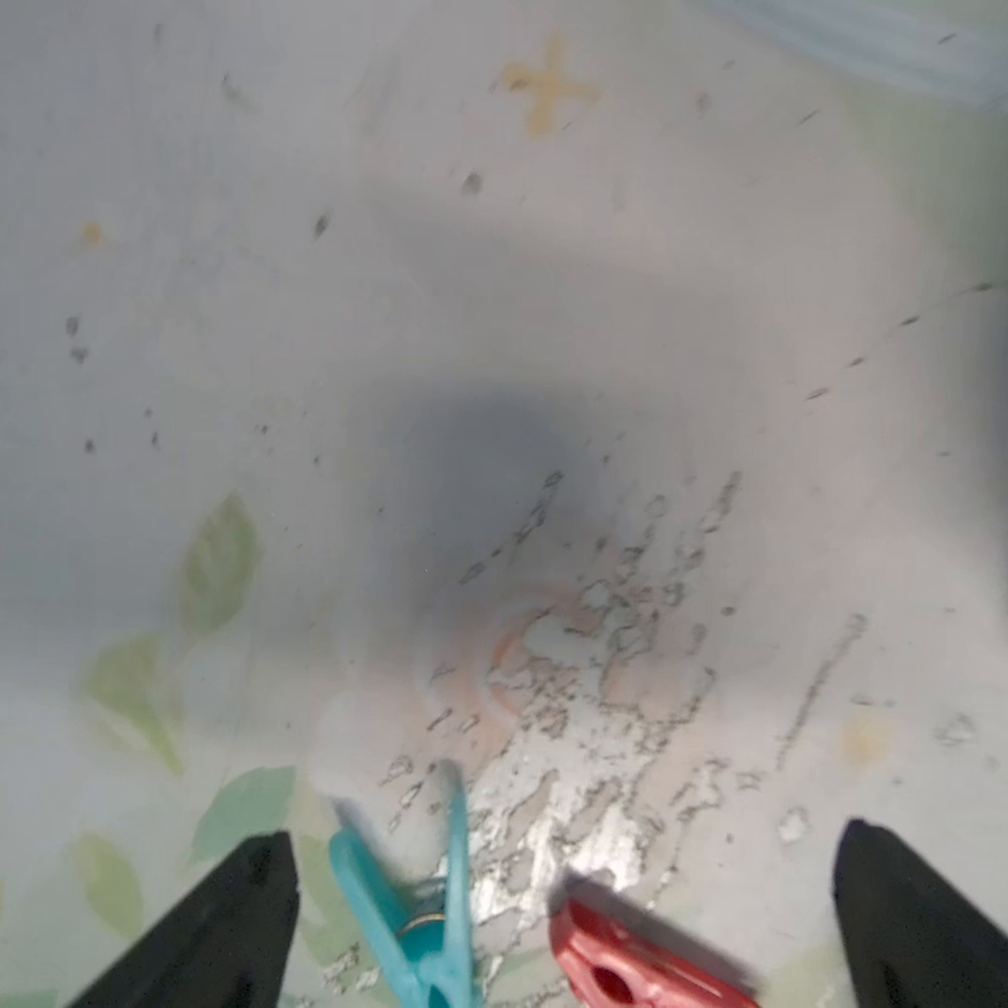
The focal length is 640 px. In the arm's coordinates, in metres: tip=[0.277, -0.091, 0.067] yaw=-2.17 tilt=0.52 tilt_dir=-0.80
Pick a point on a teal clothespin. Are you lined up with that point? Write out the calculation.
Teal clothespin: at (422, 946)
Spot straight below the gripper: (536, 707)
Error right in the picture ≈ -0.026 m
Error up in the picture ≈ -0.050 m
Picture right, in the arm's axes = (cos(yaw), sin(yaw)) = (cos(-2.17), sin(-2.17)) = (-0.564, -0.826)
Picture up, in the arm's axes = (-sin(yaw), cos(yaw)) = (0.826, -0.564)
Move = error right · picture right + error up · picture up = -0.026 · (-0.564, -0.826) + (-0.050) · (0.826, -0.564) = (-0.027, 0.050) m
Goal = tip + move = (0.277, -0.091) + (-0.027, 0.050) = (0.250, -0.041) m
Length of the move = √((-0.027)² + 0.050²) = 0.057 m
Lined up (within 0.02 m)? 0.057 ≥ 0.02, so no
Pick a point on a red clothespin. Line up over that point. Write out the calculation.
Red clothespin: at (617, 970)
Spot straight below the gripper: (536, 707)
Error right in the picture ≈ 0.019 m
Error up in the picture ≈ -0.057 m
Picture right, in the arm's axes = (cos(yaw), sin(yaw)) = (cos(-2.17), sin(-2.17)) = (-0.564, -0.826)
Picture up, in the arm's axes = (-sin(yaw), cos(yaw)) = (0.826, -0.564)
Move = error right · picture right + error up · picture up = 0.019 · (-0.564, -0.826) + (-0.057) · (0.826, -0.564) = (-0.058, 0.016) m
Goal = tip + move = (0.277, -0.091) + (-0.058, 0.016) = (0.219, -0.075) m
Length of the move = √((-0.058)² + 0.016²) = 0.060 m
Lined up to begin with (within 0.02 m)? 0.060 ≥ 0.02, so no
